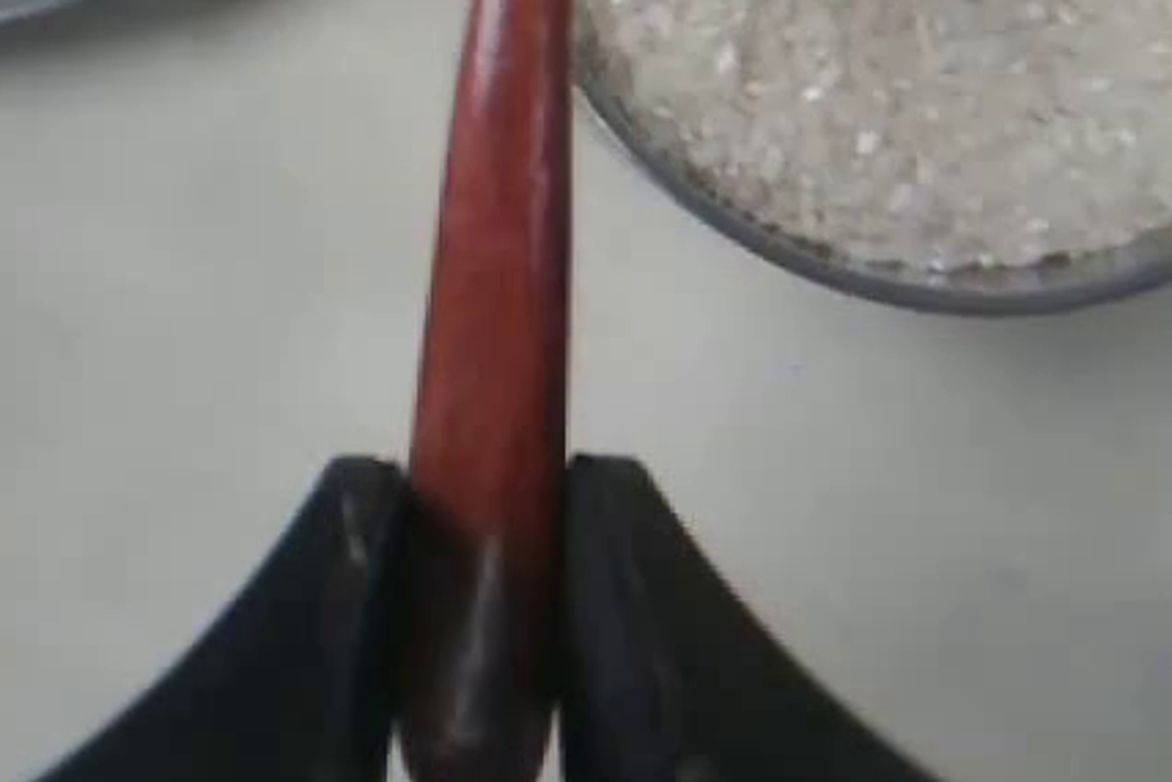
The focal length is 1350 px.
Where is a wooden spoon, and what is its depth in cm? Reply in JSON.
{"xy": [489, 415], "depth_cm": 10.7}
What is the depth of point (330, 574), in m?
0.093
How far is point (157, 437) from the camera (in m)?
0.221
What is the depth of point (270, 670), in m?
0.081
